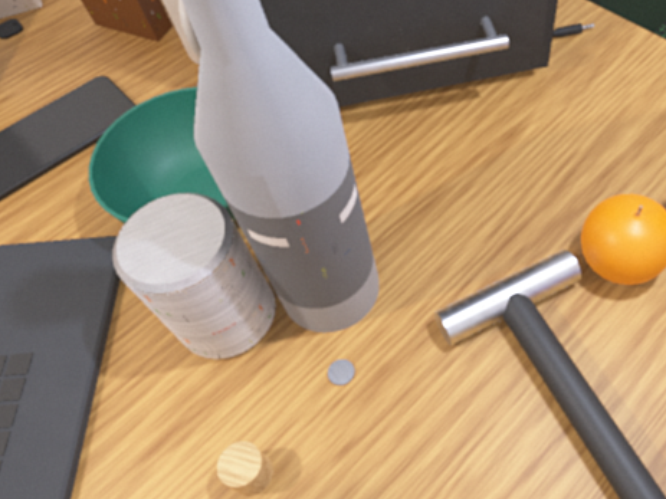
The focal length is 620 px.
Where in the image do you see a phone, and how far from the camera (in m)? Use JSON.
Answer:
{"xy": [42, 140], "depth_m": 0.621}

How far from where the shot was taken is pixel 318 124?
12.43 inches

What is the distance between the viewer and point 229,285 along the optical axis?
410 mm

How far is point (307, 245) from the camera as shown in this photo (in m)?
0.37

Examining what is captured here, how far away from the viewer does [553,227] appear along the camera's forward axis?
19.01 inches

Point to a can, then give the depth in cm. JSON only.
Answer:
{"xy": [196, 273], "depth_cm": 38.7}

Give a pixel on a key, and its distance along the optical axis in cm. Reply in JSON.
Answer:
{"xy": [2, 32], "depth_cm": 72.9}

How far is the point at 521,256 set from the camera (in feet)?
1.56

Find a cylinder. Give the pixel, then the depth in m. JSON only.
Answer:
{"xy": [245, 469], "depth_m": 0.401}

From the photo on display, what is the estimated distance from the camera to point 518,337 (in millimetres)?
422
